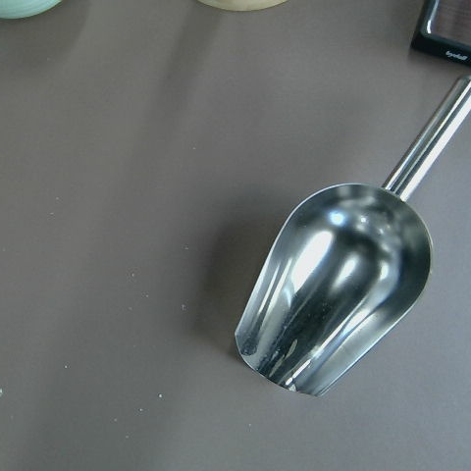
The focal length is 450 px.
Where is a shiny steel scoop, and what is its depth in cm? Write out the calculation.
Pixel: (338, 285)
Edges: (318, 191), (430, 266)
Size in pixels = √((430 - 318)² + (266 - 191)²) = 135 px
Physical size ≈ 8.3 cm
Distance from the camera = focal length · physical size / size in pixels = 450 · 8.3 / 135 = 27.7 cm
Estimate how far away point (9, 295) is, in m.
0.330
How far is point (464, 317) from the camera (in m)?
0.319
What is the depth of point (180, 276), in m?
0.329
